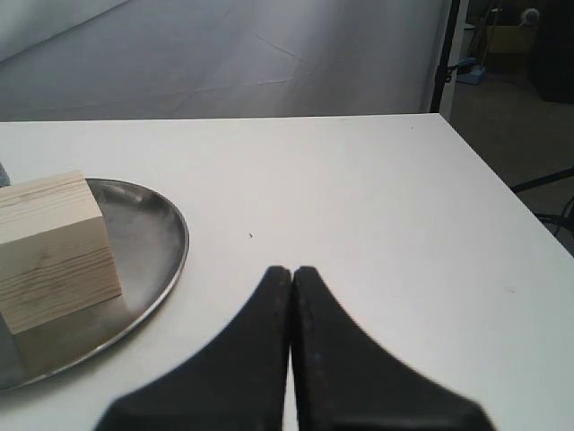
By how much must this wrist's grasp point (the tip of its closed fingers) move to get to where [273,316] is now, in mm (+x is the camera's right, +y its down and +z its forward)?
(-4, -10, -32)

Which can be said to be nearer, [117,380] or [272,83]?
[117,380]

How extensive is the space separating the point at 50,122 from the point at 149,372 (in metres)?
0.485

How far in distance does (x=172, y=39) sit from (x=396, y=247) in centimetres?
83.3

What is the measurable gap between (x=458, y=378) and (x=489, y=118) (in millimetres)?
2397

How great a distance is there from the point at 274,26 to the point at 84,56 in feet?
1.489

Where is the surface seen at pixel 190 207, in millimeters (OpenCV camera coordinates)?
(-102, 10, 472)

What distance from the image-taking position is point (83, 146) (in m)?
0.587

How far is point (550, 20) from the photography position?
107.19 inches

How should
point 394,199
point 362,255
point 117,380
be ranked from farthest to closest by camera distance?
point 394,199, point 362,255, point 117,380

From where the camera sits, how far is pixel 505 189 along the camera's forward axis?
1.662 feet

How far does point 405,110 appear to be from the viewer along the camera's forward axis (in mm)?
1133

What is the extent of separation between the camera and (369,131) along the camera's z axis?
2.098 ft

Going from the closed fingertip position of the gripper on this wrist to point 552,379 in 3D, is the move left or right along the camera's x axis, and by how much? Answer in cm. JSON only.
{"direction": "right", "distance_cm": 18.0}

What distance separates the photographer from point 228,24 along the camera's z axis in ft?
3.356

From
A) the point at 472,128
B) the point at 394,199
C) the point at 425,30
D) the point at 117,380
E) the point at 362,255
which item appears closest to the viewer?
the point at 117,380

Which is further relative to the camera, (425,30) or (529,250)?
(425,30)

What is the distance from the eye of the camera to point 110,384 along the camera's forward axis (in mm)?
297

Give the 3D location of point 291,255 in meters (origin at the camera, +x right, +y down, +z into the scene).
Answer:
(0.005, 0.053, 0.409)

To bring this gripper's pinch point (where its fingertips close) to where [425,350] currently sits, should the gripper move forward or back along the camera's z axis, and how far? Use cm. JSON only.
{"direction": "forward", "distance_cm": 20.3}

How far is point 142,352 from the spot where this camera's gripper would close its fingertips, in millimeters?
237

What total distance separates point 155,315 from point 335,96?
862 mm

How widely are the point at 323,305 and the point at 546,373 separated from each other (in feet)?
0.956

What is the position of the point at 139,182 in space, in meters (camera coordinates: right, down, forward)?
(-0.170, -0.018, 0.513)

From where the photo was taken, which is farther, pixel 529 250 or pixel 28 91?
pixel 28 91

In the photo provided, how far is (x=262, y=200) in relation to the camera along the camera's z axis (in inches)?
19.10

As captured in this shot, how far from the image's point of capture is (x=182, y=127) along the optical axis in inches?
25.42
